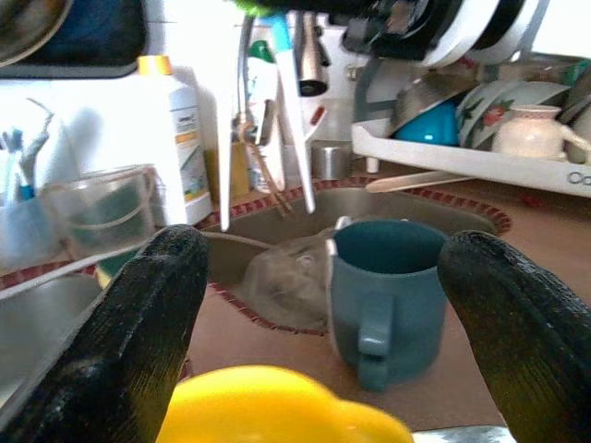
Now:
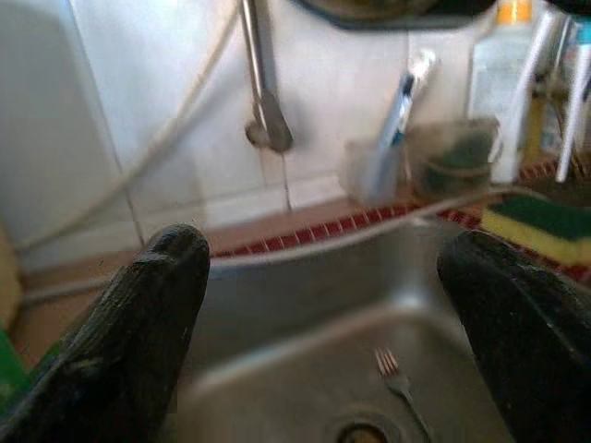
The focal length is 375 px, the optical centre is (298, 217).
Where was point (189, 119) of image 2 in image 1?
out of view
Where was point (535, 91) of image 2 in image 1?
[234, 135]
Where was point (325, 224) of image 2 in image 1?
out of view
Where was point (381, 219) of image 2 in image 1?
[20, 282]
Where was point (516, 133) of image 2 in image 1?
[183, 178]
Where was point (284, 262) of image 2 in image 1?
out of view
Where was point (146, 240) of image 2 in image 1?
out of view
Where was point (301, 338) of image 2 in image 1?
out of view
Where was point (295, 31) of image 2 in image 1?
out of view
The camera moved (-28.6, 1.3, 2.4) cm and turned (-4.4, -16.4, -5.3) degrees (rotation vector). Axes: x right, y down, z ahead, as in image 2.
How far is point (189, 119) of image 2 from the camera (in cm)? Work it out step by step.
Same point in image 1: out of view, so can't triangulate
Depth by eye ≈ 41.2 cm
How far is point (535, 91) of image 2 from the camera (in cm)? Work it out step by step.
Same point in image 1: (234, 135)
Lens distortion: small
With the camera's turn undone = (234, 135) rotated by (4.4, 16.4, 5.3) degrees = (351, 104)
Disparity in x = 351 - 535 = -184 px
Pixels from centre = 351 - 298 = 53 px
Depth = (focal length × move right - pixels from centre × move ahead) / disparity = (375 × (-28.6) - 53 × 2.4) / (-184) = (-10725 - 127.2) / (-184) = -10852.2 / (-184) = 59.0 cm
